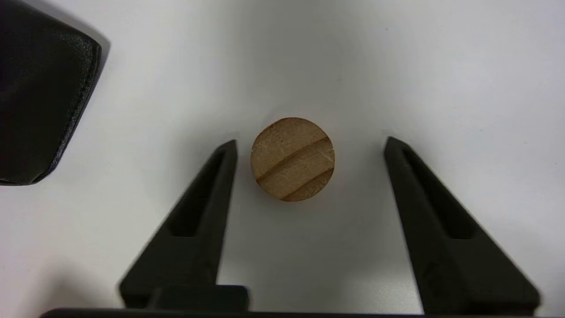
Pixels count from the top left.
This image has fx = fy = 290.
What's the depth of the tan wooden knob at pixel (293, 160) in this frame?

I'd say 11.7 cm.

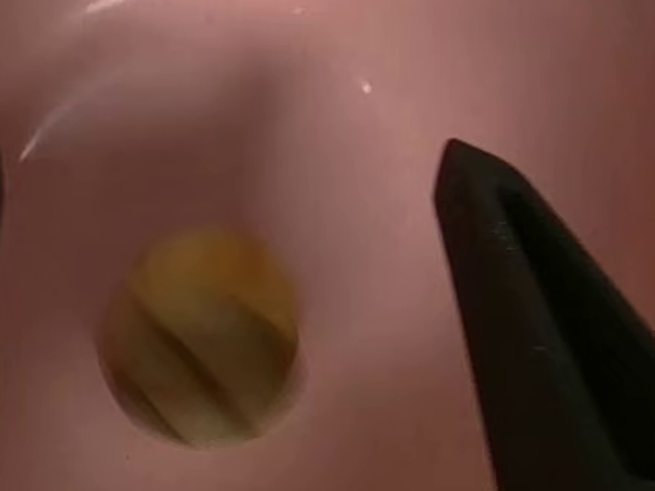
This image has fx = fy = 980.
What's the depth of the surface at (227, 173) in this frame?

I'd say 19.3 cm.

